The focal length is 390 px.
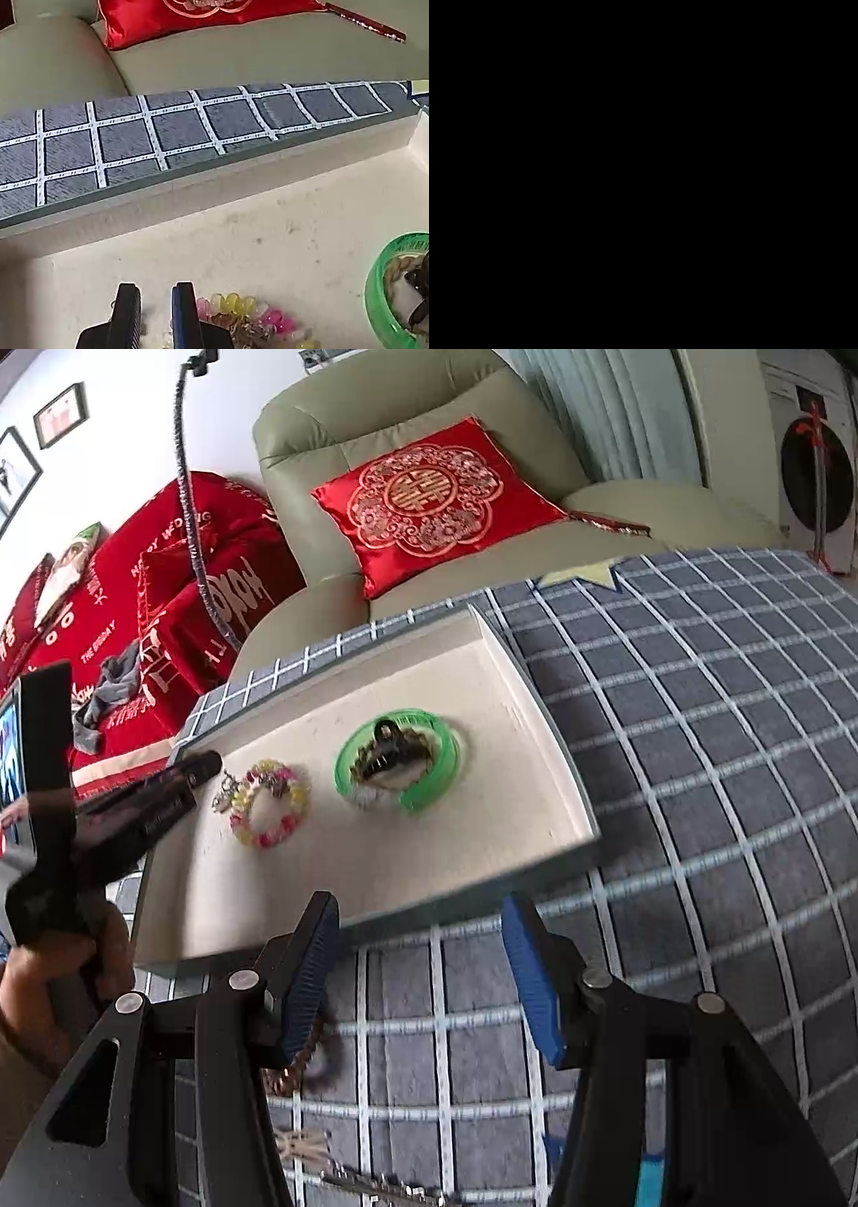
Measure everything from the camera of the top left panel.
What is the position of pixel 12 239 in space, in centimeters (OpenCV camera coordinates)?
(-9.8, 3.1, 16.9)

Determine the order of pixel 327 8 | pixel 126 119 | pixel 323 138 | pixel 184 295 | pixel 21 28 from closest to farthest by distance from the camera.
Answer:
pixel 184 295
pixel 323 138
pixel 126 119
pixel 21 28
pixel 327 8

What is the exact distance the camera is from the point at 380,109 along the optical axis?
11.99 inches

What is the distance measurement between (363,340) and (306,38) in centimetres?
52.8

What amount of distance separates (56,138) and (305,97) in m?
0.195

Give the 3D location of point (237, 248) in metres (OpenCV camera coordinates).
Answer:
(0.012, 0.037, 0.196)

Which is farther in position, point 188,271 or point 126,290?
point 188,271

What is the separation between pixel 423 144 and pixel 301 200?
0.111 m

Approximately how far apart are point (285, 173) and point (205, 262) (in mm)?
71

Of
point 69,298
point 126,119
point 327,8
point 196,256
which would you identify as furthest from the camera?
point 327,8

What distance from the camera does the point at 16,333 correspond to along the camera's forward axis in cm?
15.3

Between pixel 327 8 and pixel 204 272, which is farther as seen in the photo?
pixel 327 8

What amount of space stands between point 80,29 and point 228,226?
0.588 metres

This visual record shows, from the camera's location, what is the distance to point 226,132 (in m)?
0.272

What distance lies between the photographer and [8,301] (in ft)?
0.537

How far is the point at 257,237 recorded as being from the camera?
0.659ft

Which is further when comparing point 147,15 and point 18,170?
point 147,15

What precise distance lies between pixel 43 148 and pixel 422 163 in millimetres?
271

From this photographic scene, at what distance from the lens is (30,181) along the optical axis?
0.231 m

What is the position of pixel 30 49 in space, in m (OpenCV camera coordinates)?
(-0.256, -0.182, 0.487)

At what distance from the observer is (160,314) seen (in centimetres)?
16.7

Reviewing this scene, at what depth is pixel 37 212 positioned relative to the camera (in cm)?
17.0

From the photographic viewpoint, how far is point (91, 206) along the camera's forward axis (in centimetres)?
17.9
